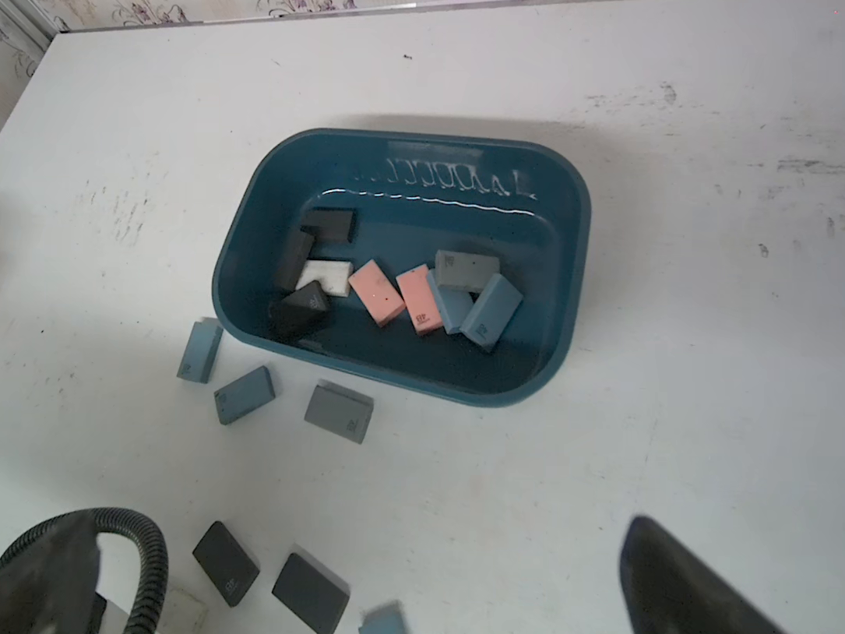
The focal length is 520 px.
In the camera view, does sliding the blue eraser at pixel (486,320) toward the grey-blue eraser at pixel (247,392) mean moving it left or right?
left
If the arm is centered on the dark eraser at pixel (227,564) and needs to be centered on the blue eraser at pixel (486,320), does it move left or right in the camera view?
right
If each half of the frame held a separate inventory, which half's inventory, right or left, would be missing the grey-blue eraser at pixel (247,392)?
right
Where should a robot be, right or left of the dark eraser at pixel (227,564), to pull it away from the side edge of the picture it's nearest?
right
